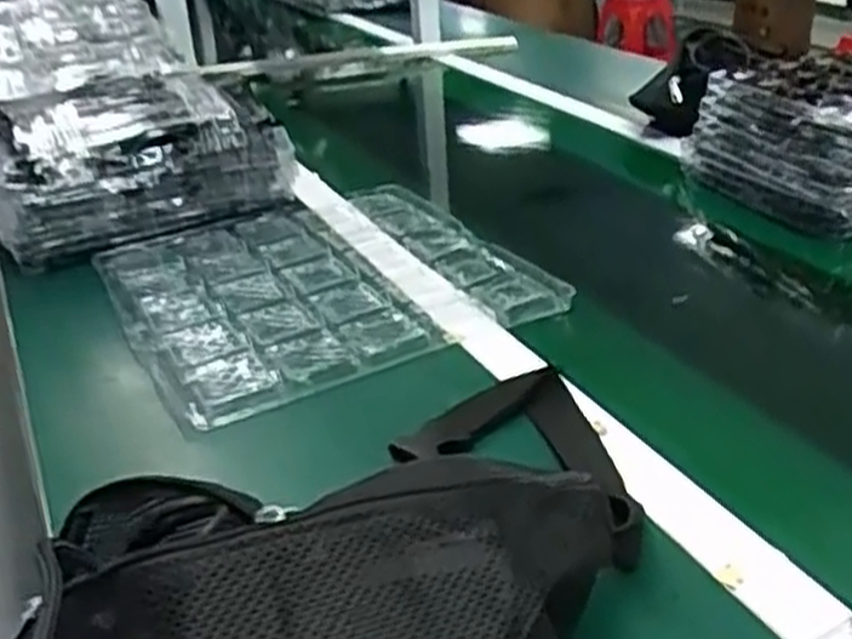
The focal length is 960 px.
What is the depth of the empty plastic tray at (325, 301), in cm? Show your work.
Opposite edges: (168, 413), (567, 283)
Physical span ≈ 37.1 cm
Span in the image = sqrt((567 - 168)^2 + (413 - 283)^2) = 420 px
Depth = focal length * physical span / span in the image = 960 * 37.1 / 420 = 84.8 cm
